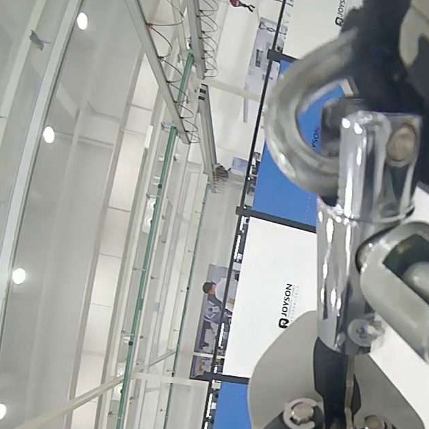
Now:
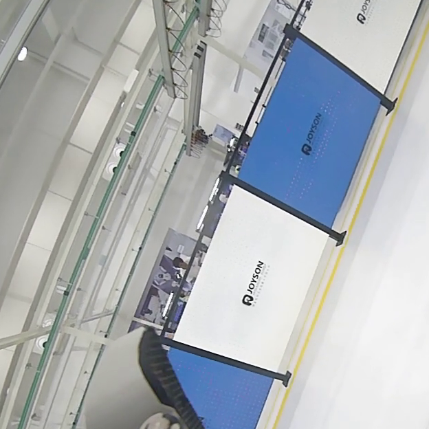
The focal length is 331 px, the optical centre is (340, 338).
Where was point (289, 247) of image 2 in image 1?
[316, 261]
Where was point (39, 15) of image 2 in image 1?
[53, 99]
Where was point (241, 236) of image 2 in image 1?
[269, 262]
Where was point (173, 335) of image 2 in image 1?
[222, 367]
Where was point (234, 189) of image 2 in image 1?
[250, 219]
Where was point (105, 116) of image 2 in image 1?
[134, 176]
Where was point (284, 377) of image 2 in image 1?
hidden
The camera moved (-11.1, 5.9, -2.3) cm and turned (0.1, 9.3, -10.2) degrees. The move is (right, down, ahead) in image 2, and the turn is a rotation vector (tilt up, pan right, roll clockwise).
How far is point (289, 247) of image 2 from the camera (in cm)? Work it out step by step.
In image 1: (316, 261)
Lens distortion: small
Without the rotation = (316, 261) rotated by (-0.1, -9.3, 10.2) degrees = (276, 252)
Shift in x = 276 - 289 = -13 px
Pixels from centre = 276 - 340 = -64 px
Depth = (focal length * move right - pixels from centre * move ahead) / shift = (331 * (-11.1) - (-64) * (-2.3)) / (-13) = (-3674.1 - 147.2) / (-13) = -3821.3 / (-13) = 293.9 cm
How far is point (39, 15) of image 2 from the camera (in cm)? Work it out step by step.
In image 1: (53, 99)
Lens distortion: too large to triangulate
Depth by eye: about 276.8 cm
